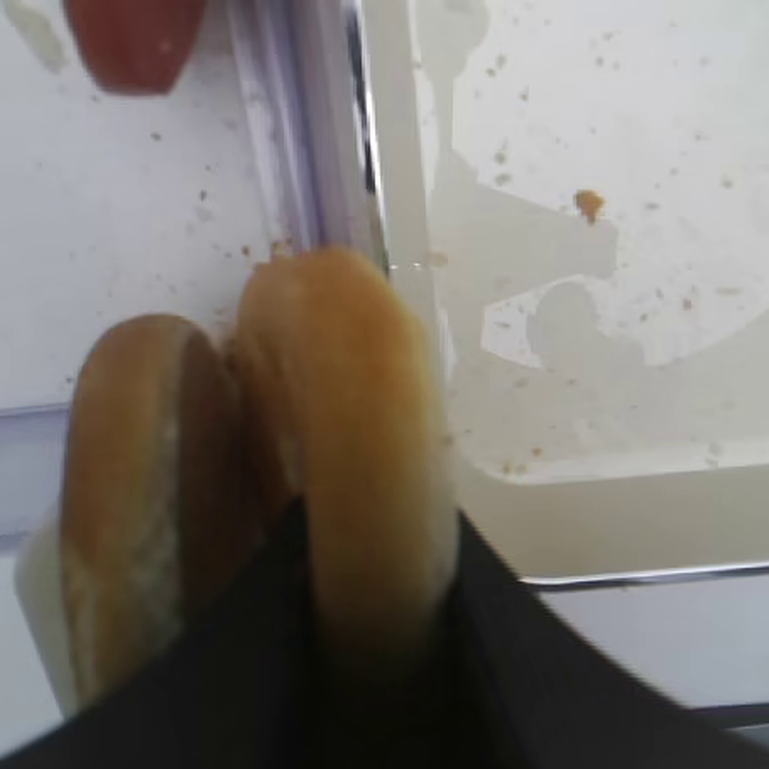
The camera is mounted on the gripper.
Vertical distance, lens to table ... 6.5 inches
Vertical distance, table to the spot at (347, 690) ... 3.7 inches
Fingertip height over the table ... 2.5 inches
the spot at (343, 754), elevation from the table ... 3.8 inches
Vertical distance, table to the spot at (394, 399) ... 3.2 inches
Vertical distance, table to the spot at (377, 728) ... 3.8 inches
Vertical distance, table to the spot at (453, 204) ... 0.0 inches
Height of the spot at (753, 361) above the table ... 0.0 inches
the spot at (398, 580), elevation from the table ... 3.6 inches
